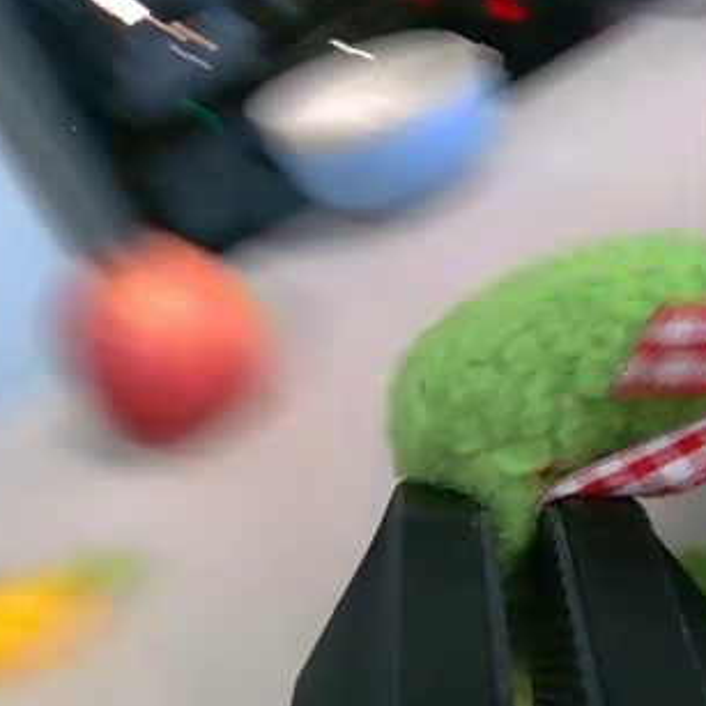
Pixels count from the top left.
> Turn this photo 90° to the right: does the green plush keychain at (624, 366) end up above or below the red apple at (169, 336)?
below
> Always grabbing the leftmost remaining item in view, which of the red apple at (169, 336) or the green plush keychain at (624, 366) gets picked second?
the green plush keychain
